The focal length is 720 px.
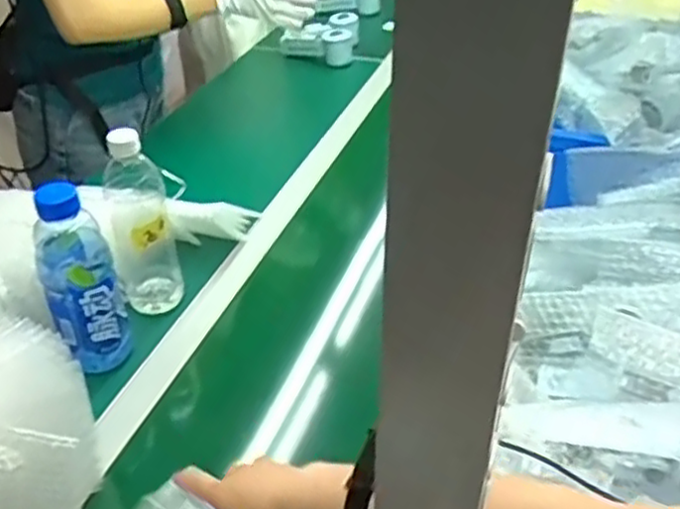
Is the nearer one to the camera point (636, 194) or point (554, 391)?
point (554, 391)

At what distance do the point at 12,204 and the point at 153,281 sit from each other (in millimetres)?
174

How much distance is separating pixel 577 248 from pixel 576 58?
26.7 cm

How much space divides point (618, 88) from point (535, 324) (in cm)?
31.7

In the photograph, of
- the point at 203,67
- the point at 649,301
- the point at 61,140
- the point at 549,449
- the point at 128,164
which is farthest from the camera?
the point at 203,67

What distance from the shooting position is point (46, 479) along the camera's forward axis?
0.571 meters

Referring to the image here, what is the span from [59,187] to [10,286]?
132 mm

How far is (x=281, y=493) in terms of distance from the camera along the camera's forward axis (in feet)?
1.670

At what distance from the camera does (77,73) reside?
109.3 cm

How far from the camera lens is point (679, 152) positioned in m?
0.775

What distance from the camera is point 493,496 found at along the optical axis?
1.298ft

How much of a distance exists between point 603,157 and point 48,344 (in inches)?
24.01

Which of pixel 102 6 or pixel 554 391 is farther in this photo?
pixel 102 6

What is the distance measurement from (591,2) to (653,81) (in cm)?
62.5

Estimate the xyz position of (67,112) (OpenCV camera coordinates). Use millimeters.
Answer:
(-430, -225, 1137)

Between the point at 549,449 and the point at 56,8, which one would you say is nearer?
the point at 549,449

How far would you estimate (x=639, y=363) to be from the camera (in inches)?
22.67

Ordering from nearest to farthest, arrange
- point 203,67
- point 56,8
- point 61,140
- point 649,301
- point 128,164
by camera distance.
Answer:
1. point 649,301
2. point 128,164
3. point 56,8
4. point 61,140
5. point 203,67

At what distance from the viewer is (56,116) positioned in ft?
3.745

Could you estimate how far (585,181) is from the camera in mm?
828

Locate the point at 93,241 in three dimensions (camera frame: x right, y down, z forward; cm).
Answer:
(-25.0, -1.4, 73.1)

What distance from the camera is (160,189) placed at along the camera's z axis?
0.800 m

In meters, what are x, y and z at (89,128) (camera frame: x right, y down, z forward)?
(-0.399, -0.202, 1.147)
